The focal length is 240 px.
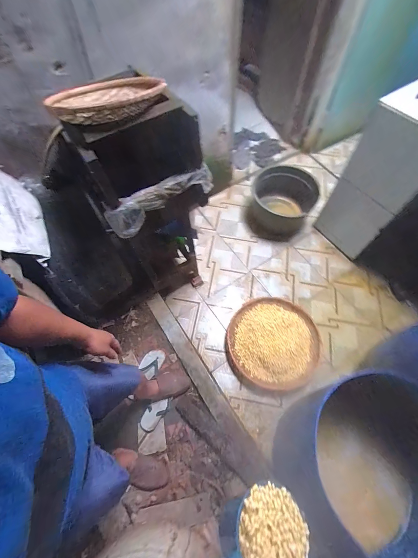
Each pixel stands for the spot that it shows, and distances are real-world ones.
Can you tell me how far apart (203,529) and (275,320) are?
3.239ft

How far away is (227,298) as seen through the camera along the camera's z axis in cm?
162.1

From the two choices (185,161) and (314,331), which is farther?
(314,331)

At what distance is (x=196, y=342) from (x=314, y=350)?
0.710m

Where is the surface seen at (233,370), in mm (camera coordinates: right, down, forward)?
(147, 539, 1406)

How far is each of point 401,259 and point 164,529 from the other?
1774 millimetres

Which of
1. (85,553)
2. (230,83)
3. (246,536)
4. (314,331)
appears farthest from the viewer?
(314,331)

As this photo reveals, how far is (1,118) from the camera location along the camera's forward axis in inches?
35.42

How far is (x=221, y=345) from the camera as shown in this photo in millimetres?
1462

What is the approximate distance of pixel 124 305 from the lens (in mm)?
1490

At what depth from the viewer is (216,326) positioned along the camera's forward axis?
1.526m

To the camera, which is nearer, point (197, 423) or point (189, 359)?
point (197, 423)

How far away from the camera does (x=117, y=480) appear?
2.273 feet

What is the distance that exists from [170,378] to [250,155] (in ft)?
6.656

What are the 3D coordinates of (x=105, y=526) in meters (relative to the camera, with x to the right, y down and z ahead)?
(-0.426, 1.015, 0.973)

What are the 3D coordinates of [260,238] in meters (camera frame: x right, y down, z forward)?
(0.401, -0.316, 1.853)

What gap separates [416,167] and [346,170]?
0.352 metres

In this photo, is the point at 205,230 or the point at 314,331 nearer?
the point at 314,331

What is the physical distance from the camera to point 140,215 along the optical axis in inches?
32.75

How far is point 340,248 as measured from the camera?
1704 mm

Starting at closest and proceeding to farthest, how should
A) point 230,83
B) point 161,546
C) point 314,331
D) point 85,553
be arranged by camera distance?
point 161,546
point 85,553
point 230,83
point 314,331

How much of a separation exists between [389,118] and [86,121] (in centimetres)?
138.6

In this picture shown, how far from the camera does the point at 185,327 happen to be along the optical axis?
4.940 ft
